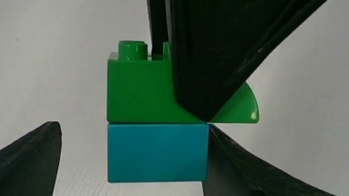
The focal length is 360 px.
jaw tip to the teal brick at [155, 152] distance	4.0 cm
